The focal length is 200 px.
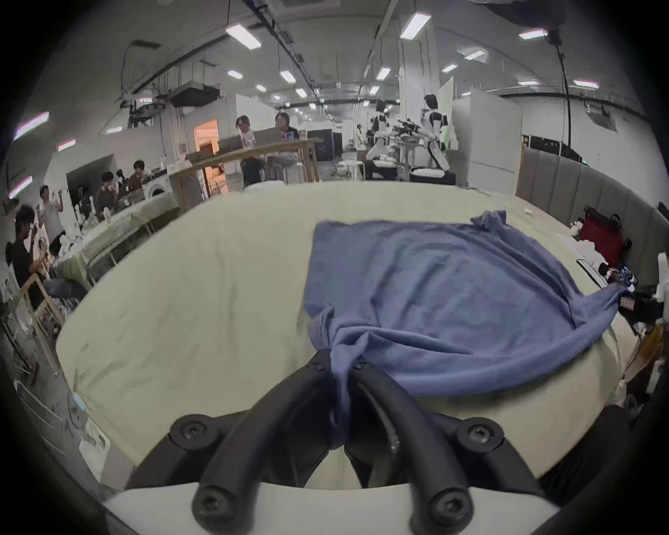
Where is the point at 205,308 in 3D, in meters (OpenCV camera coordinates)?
(-0.208, 0.065, 0.270)

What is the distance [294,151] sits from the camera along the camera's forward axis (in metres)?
2.422

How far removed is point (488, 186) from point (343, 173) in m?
2.830

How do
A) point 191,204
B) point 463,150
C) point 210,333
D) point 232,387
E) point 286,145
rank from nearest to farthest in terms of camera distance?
point 232,387
point 210,333
point 286,145
point 191,204
point 463,150

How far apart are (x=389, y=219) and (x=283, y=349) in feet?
1.393

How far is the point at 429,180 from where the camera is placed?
2.507 meters

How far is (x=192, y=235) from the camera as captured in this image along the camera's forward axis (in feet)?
1.779

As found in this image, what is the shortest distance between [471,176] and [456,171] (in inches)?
18.09

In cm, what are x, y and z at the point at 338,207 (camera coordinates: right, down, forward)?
(0.9, -19.1, 60.7)

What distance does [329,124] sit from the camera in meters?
6.648

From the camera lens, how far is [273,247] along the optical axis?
1.365ft

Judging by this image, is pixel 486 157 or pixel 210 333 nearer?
pixel 210 333

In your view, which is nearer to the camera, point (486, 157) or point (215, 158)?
point (215, 158)

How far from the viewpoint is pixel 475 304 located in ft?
0.669

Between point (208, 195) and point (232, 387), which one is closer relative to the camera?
point (232, 387)

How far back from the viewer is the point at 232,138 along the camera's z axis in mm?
1699

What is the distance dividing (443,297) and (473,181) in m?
3.321

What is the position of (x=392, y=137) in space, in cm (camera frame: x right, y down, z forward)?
(103.9, -235.1, 299.2)

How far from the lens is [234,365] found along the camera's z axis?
19.3 centimetres

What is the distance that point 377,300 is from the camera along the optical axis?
10.43 inches

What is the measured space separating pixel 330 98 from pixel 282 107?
6.634ft

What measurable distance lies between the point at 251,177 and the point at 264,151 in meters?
0.884

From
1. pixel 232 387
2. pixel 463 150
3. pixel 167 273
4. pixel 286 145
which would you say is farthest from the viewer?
pixel 463 150
